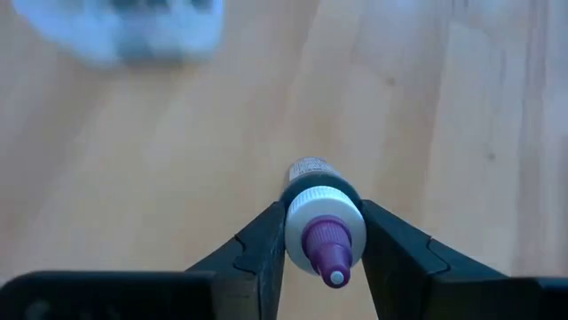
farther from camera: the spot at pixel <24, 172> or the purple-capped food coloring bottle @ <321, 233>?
the spot at pixel <24, 172>
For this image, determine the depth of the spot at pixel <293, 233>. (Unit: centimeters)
9.2 centimeters
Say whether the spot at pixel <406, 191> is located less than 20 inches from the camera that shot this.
yep
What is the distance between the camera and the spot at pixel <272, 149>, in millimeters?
239 millimeters
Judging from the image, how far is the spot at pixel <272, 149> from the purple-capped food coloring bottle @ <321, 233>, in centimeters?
15.7 centimeters
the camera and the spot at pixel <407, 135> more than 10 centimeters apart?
yep
